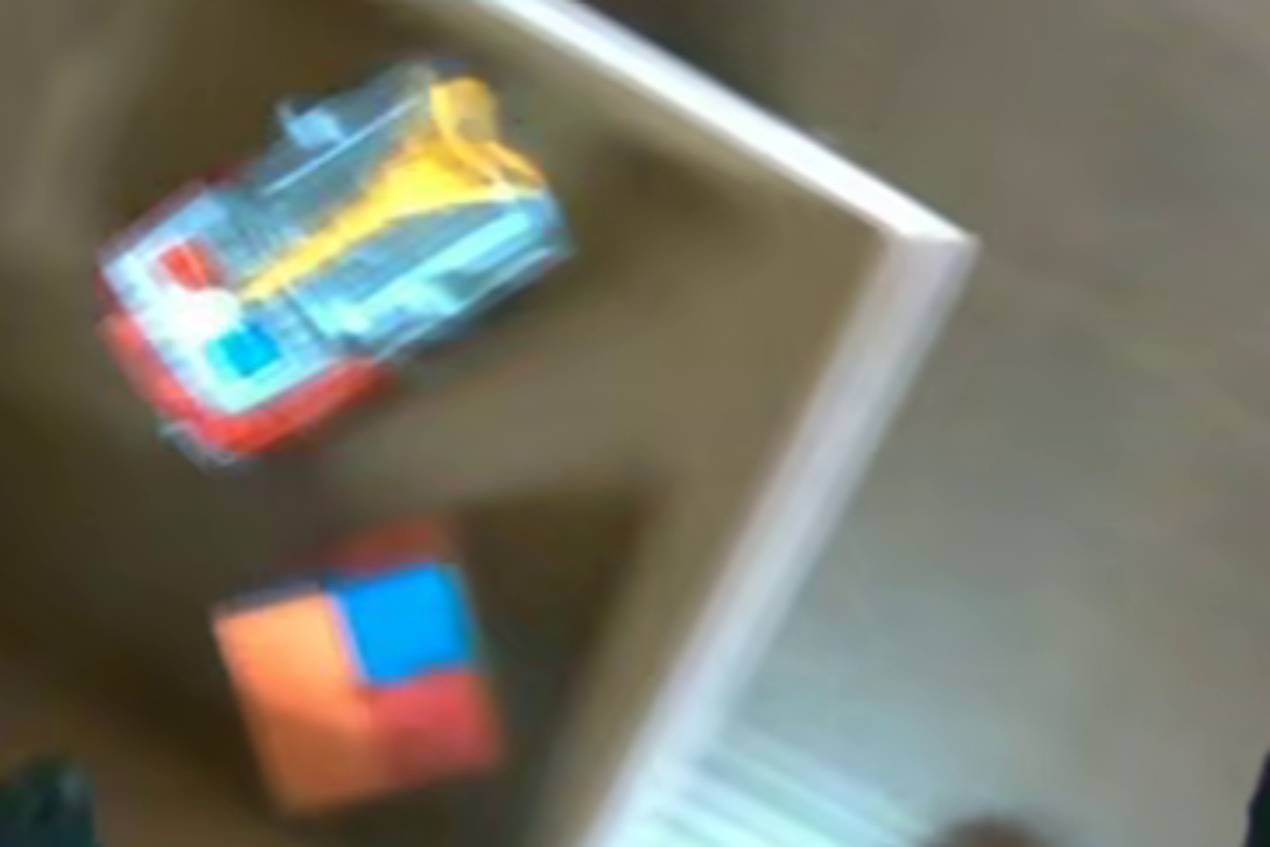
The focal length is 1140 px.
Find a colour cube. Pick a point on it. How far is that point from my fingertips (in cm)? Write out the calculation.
Where the fingertips would meet: pixel (641, 822), depth: about 9.5 cm
Colour cube: pixel (348, 652), depth: about 26.0 cm
Ahead = object depth - fingertip depth = 26.0 - 9.5 = 16.5 cm
Right of the fingertips: about -6.8 cm
Down from the fingertips: about 2.2 cm
Total distance = sqrt(ahead^2 + right^2 + down^2) = sqrt(16.5^2 + (-6.8)^2 + 2.2^2) = 18.0 cm
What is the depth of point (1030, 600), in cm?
33.4
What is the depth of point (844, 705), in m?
0.331
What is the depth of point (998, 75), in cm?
31.2
